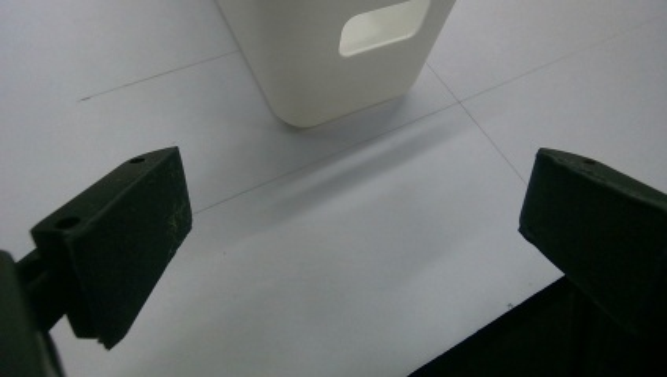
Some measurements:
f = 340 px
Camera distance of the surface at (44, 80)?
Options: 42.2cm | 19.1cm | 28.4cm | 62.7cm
19.1cm
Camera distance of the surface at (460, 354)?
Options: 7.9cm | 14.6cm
14.6cm
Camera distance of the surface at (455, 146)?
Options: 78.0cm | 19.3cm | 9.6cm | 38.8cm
19.3cm
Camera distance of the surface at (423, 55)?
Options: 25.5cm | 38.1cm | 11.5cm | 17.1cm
17.1cm
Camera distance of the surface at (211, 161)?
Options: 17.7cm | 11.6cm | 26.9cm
17.7cm
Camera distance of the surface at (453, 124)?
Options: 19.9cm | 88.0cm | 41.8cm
19.9cm
